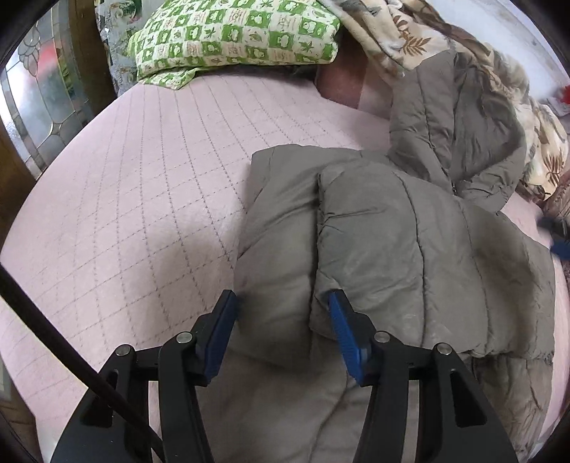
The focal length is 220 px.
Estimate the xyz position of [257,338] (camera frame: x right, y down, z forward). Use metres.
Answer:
(-0.015, 0.056, 0.115)

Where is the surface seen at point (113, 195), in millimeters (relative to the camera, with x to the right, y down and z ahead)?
(-213, -54, 210)

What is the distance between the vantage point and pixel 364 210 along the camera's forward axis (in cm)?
12.3

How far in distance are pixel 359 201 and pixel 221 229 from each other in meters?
0.127

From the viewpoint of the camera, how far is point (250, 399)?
103 mm

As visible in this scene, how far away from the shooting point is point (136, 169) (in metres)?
0.235

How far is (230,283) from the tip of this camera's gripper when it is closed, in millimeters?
61

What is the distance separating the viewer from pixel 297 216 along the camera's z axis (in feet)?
0.477

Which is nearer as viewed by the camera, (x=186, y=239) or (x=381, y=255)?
(x=381, y=255)

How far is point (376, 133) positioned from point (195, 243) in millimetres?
349

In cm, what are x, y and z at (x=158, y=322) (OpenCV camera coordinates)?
(-10.1, 6.7, 14.7)

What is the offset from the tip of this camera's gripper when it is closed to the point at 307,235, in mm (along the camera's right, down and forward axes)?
(15, -37, 7)

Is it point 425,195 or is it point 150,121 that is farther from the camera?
point 150,121

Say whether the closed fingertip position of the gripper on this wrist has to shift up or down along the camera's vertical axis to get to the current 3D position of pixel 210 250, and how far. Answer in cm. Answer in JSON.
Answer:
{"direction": "up", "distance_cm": 2.4}

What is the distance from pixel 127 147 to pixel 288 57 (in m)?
0.321

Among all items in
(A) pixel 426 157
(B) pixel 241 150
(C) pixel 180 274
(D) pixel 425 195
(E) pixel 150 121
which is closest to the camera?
(D) pixel 425 195

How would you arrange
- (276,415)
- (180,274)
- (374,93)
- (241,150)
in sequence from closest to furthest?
1. (276,415)
2. (180,274)
3. (241,150)
4. (374,93)

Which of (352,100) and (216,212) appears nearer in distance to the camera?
(216,212)

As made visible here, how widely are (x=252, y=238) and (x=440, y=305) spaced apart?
0.128 metres

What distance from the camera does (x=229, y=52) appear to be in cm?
30.5

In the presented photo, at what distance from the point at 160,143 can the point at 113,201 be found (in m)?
0.113

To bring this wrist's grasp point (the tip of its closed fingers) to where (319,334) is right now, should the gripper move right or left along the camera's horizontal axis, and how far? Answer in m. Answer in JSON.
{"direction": "right", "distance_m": 0.020}

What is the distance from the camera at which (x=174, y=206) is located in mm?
208

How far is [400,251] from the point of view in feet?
0.373

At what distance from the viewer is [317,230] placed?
13.6 centimetres

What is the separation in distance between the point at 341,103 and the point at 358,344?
481 millimetres

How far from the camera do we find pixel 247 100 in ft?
1.086
